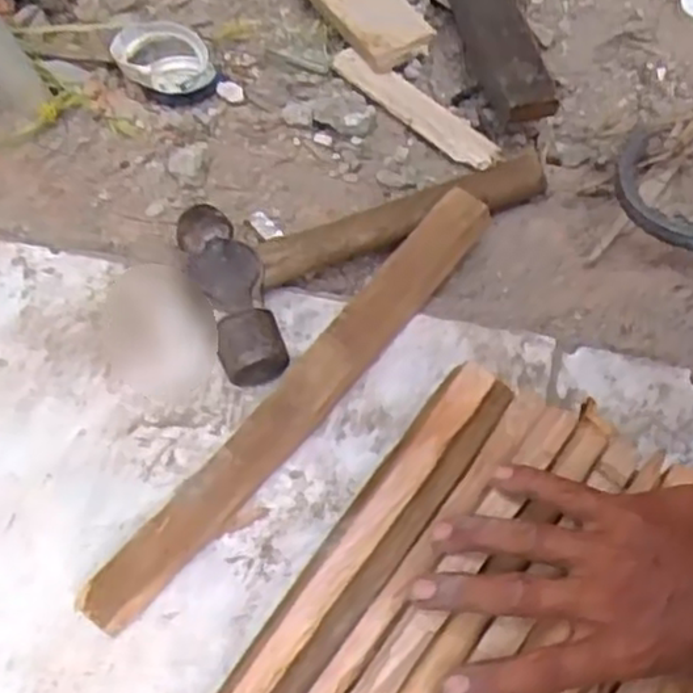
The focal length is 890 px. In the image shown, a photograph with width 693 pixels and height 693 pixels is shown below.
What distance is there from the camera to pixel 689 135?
65.1cm

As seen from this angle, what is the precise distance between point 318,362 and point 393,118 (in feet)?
0.798

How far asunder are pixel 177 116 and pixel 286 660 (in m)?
0.426

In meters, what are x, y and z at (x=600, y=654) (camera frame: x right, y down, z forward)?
(0.114, 0.139, 0.385)

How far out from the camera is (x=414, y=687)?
16.45 inches

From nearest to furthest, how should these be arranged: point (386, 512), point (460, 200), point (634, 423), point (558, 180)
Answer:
point (386, 512), point (634, 423), point (460, 200), point (558, 180)

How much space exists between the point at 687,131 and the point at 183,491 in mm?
449

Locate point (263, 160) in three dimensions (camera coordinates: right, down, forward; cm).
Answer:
(-5.8, -13.5, 66.4)

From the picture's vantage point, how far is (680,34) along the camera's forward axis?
0.704 m

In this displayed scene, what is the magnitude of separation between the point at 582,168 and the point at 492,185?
9.5 cm

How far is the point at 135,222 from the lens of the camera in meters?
0.633

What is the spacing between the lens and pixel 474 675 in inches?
15.62

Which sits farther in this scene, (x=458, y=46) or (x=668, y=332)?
(x=458, y=46)

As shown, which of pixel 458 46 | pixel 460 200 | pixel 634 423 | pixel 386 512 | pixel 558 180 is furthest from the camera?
pixel 458 46

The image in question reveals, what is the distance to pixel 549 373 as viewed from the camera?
21.32 inches

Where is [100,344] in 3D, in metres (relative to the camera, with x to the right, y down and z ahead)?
(-0.151, -0.001, 0.582)

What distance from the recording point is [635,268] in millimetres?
581

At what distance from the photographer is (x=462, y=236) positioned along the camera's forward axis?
572 mm

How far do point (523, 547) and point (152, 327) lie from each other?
285 mm

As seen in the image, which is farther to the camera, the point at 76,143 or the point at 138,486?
the point at 76,143

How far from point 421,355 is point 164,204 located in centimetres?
21.6

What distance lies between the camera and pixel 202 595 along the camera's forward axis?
51.5cm
